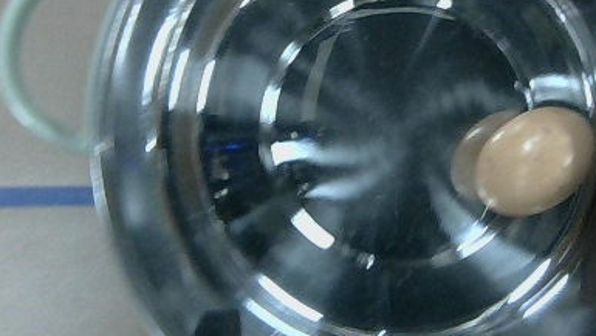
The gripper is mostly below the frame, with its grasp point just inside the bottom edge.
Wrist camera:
* **remaining stroke from fingertips to the egg at 534,161:** 6.1 inches
* **the egg at 534,161 left or right of hand:** right
